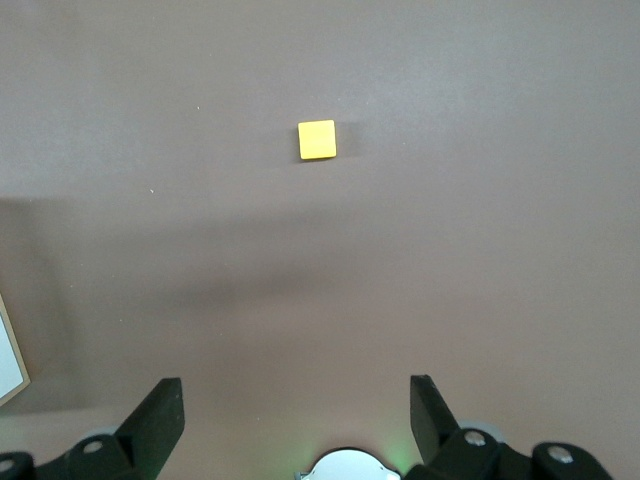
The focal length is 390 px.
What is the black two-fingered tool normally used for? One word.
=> Gripping
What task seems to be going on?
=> The gripper seems to be getting ready to pick up the small yellow block.
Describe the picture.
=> A small yellow block sits on a plain grey-brown surface, with black gripper fingers at the bottom edge and part of a pale, light-edged object at the left.
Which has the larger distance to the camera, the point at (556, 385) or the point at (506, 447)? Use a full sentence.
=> Between the point at (506, 447) and the point at (556, 385), the one that lies farther from the camera is the point at (556, 385).
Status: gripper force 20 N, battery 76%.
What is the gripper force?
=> The gripper force is 20 N.
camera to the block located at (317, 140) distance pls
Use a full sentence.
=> The depth at the block located at (317, 140) is 21.6 inches.
